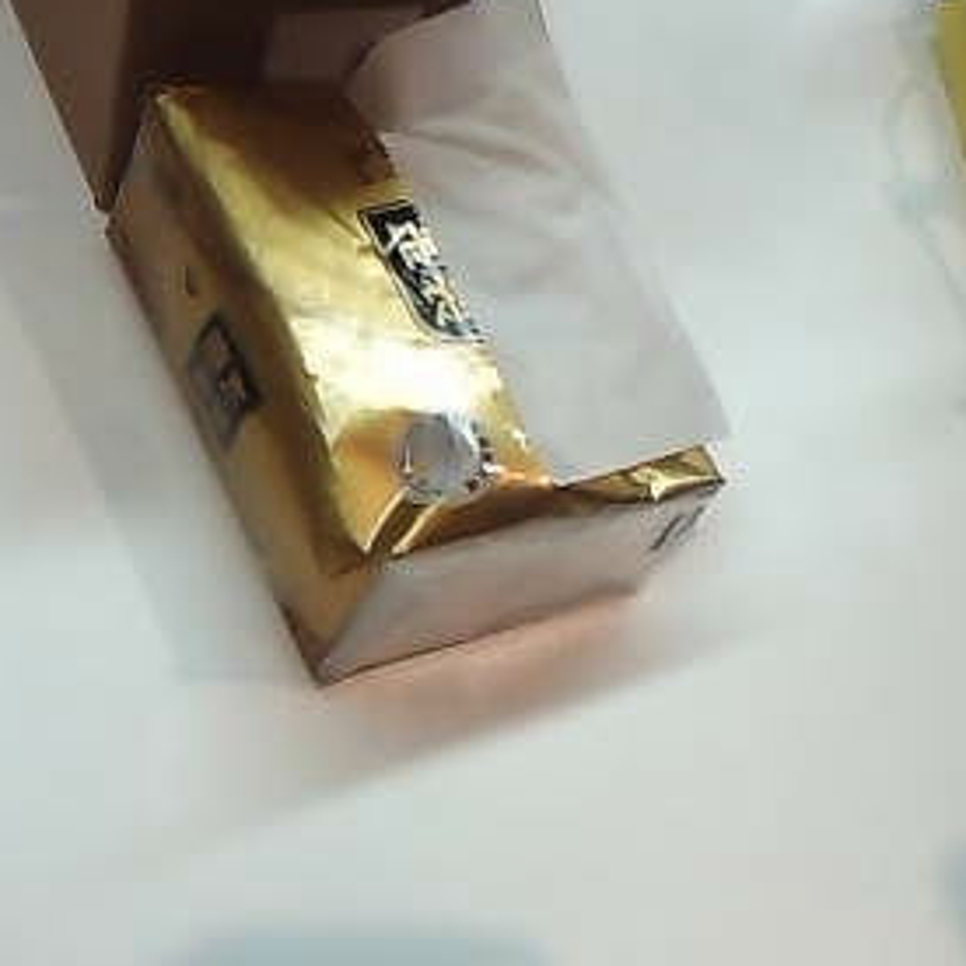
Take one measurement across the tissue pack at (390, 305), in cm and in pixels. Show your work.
Real size ≈ 14.1 cm
Endpoints: (289, 86), (534, 613)
Size in the image = sqrt((534 - 289)^2 + (613 - 86)^2) = 581 px
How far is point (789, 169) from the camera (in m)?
0.538
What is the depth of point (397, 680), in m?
0.391
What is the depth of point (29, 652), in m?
0.358
